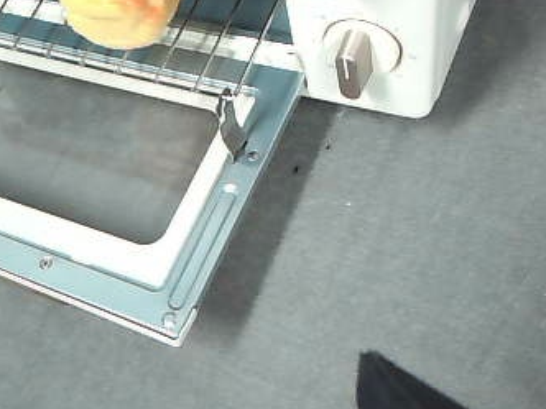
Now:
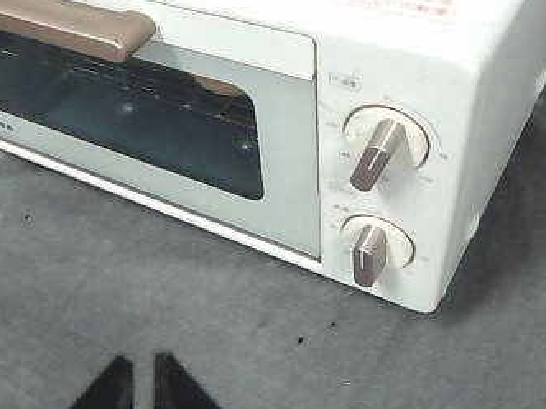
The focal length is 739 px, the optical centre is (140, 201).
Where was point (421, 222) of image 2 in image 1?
[404, 15]
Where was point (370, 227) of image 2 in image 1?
[351, 32]
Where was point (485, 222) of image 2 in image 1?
[479, 13]
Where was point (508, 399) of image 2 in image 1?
[515, 193]
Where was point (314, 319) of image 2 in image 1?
[308, 145]
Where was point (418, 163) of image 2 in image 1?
out of view
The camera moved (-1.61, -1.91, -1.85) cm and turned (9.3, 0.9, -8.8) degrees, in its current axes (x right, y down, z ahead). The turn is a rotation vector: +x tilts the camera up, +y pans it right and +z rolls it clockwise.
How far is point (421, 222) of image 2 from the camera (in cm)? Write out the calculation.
Same point in image 1: (404, 15)
Lens distortion: small
With the camera's turn undone = (404, 15) rotated by (-9.3, -0.9, 8.8) degrees = (401, 179)
Disparity in y = 179 - 222 = -43 px
Pixels from centre = 179 - 201 = -22 px
Depth = (focal length · move down - pixels from centre · move ahead) / disparity = (739 · (-1.91) - (-22) · (-1.85)) / (-43) = (-1411.49 - 40.7) / (-43) = -1452.19 / (-43) = 33.8 cm
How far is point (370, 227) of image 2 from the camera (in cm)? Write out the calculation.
Same point in image 1: (351, 32)
Lens distortion: small
With the camera's turn undone = (351, 32) rotated by (-9.3, -0.9, 8.8) degrees = (348, 187)
Disparity in y = 187 - 227 = -40 px
Pixels from centre = 187 - 201 = -14 px
Depth = (focal length · move down - pixels from centre · move ahead) / disparity = (739 · (-1.91) - (-14) · (-1.85)) / (-40) = (-1411.49 - 25.9) / (-40) = -1437.39 / (-40) = 35.9 cm
